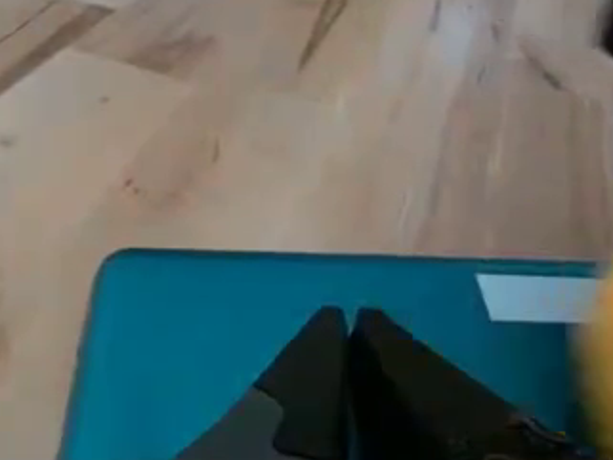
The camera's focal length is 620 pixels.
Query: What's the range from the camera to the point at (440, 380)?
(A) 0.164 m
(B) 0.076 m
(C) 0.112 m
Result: (B)
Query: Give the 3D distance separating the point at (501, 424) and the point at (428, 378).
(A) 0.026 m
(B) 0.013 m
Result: (B)
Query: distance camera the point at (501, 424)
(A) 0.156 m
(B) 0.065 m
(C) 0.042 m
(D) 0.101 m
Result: (B)
